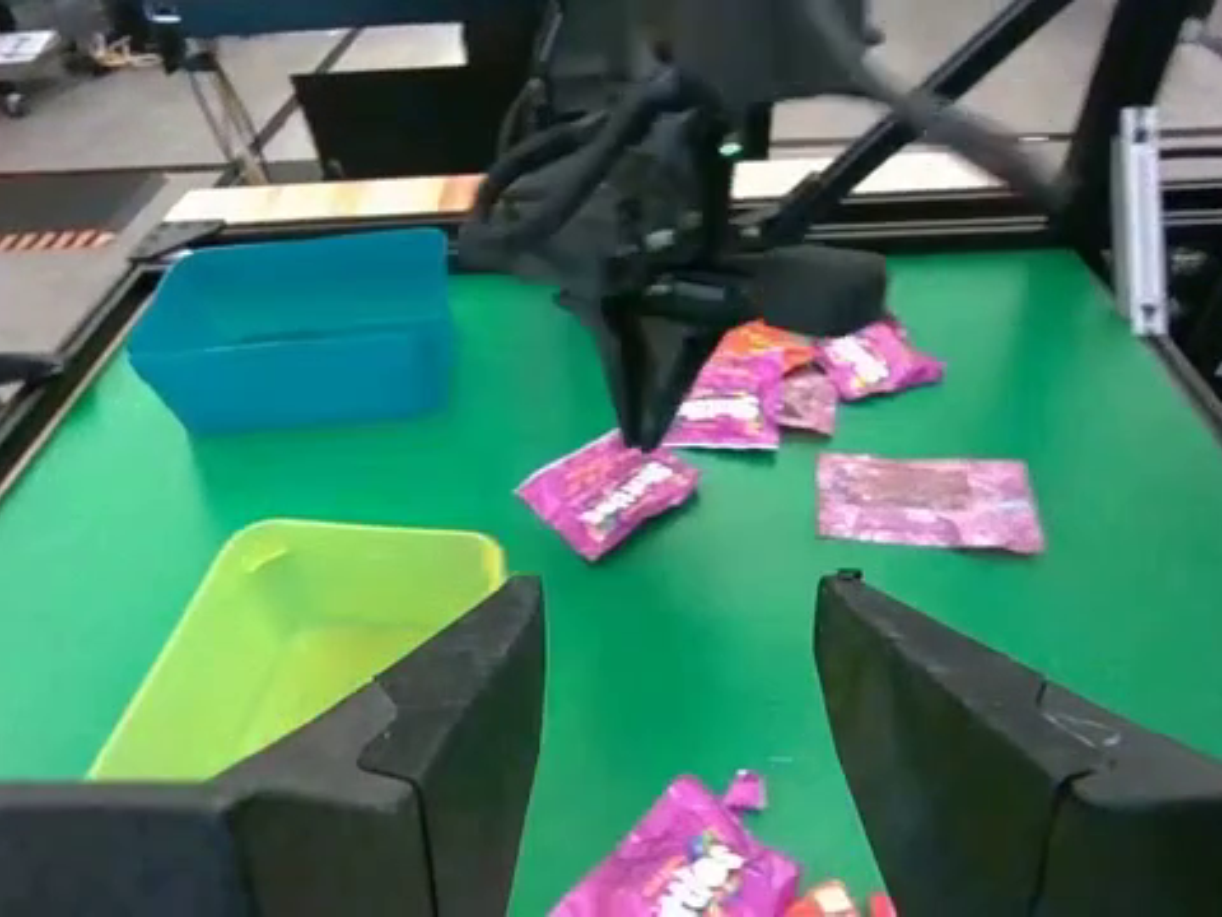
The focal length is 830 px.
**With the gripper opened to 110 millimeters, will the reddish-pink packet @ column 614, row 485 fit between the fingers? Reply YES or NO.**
YES

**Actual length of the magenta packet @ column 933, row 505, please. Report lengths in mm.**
approximately 111 millimeters

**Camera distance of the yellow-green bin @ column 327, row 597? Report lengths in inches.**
approximately 15.4 inches

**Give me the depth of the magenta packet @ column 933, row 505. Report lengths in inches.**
approximately 17.1 inches

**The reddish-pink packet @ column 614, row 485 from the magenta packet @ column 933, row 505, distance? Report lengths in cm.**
approximately 17.0 centimeters

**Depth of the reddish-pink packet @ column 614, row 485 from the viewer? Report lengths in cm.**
approximately 45.6 centimeters

